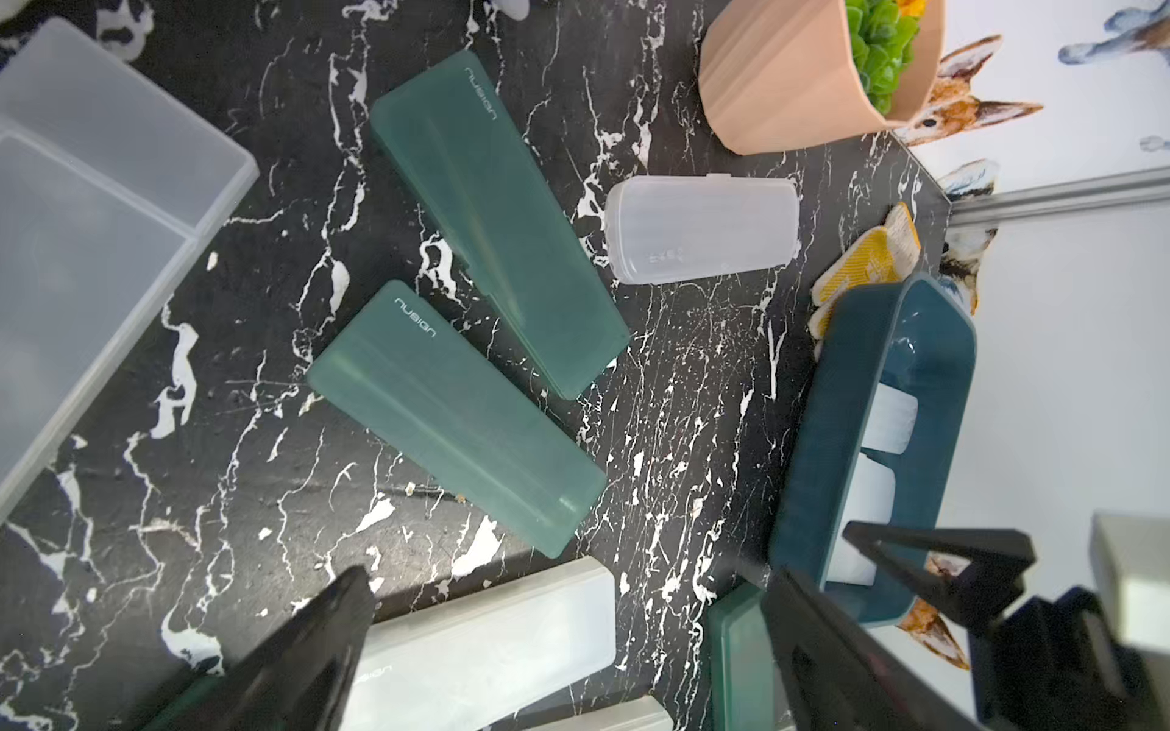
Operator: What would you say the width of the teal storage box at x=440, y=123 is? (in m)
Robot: around 0.069 m
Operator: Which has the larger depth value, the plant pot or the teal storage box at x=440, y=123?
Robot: the plant pot
